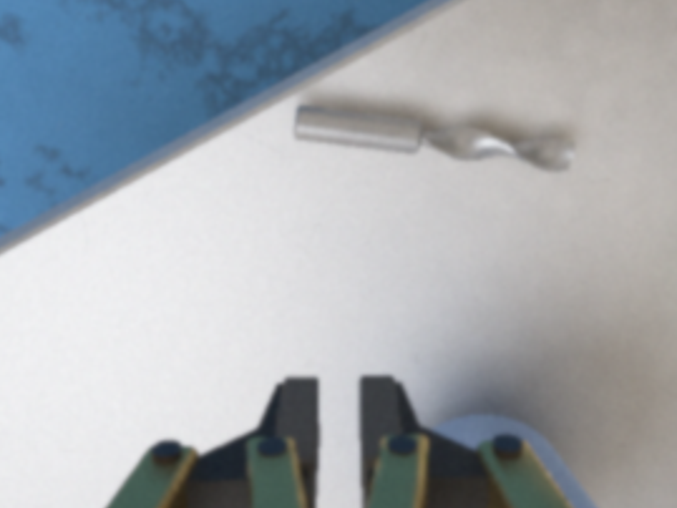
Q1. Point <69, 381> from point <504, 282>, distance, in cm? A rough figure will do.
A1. They're about 15 cm apart.

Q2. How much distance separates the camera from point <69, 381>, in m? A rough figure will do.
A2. Approximately 0.29 m.

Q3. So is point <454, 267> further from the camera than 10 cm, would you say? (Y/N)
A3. Y.

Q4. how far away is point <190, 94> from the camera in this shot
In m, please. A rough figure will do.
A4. 0.94 m from the camera.

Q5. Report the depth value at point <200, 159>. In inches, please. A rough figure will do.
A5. The camera is 10 in from point <200, 159>.

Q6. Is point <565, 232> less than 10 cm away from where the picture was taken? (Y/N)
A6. N.

